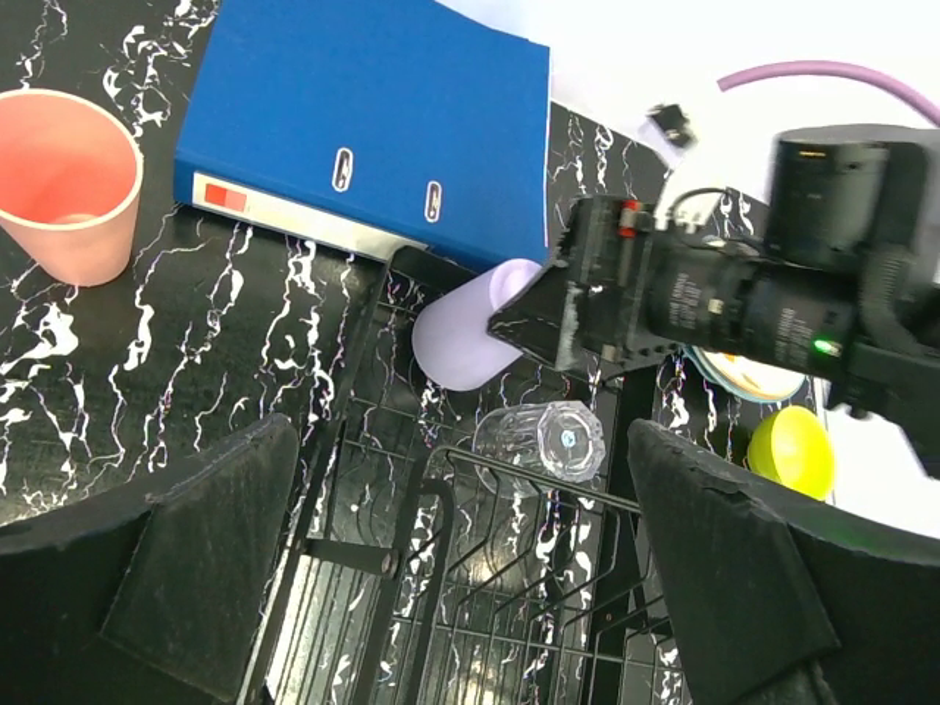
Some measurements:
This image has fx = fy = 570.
**If this photo were cropped to just its left half, would most of the salmon-pink cup survive the crop?
[A] no
[B] yes**
B

**If a pan meant to centre the salmon-pink cup went the right way but far too far, which edge of the view would the salmon-pink cup drift toward, left or right?
[A] left
[B] right**
B

**Suppose the blue binder is slid to the right in the camera's view while the gripper stays still. Relative to the gripper, is the blue binder moving away from it or toward it?
[A] away from it
[B] toward it**
B

